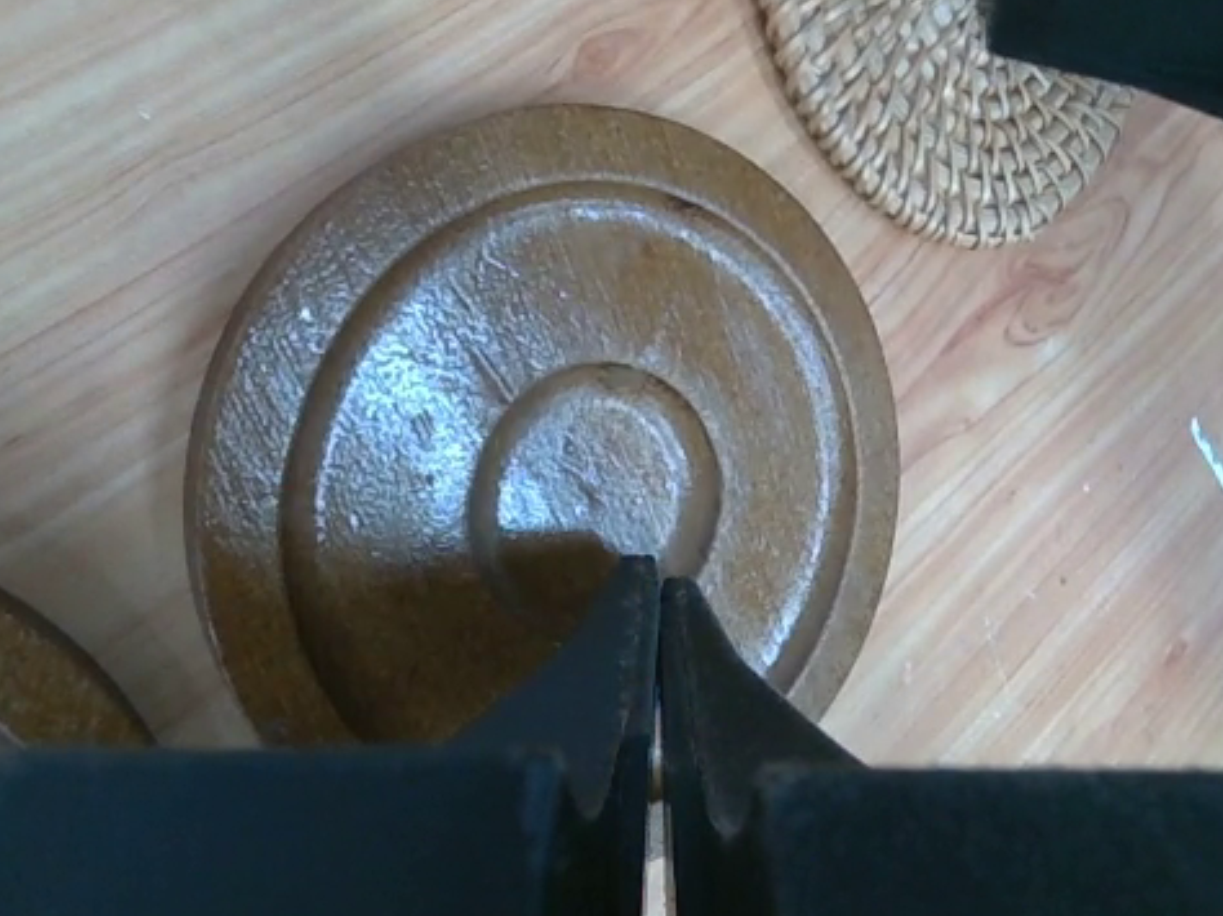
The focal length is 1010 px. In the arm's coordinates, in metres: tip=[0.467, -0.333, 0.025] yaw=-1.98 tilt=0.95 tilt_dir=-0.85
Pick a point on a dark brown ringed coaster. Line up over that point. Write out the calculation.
Dark brown ringed coaster: pixel (543, 385)
Where the gripper would land: (627, 574)
Gap right in the picture ~ -0.018 m
Gap up in the picture ~ 0.028 m
Picture right, in the arm's axes = (cos(yaw), sin(yaw)) = (cos(-1.98), sin(-1.98)) = (-0.398, -0.917)
Picture up, in the arm's axes = (-sin(yaw), cos(yaw)) = (0.917, -0.398)
Move = gap right * picture right + gap up * picture up = -0.018 * (-0.398, -0.917) + 0.028 * (0.917, -0.398) = (0.033, 0.005) m
Goal = tip + move = (0.467, -0.333) + (0.033, 0.005) = (0.500, -0.328) m
Distance to move = sqrt(0.033**2 + 0.005**2) = 0.033 m
Lined up before the move (within 0.02 m)? 0.033 >= 0.02, so no
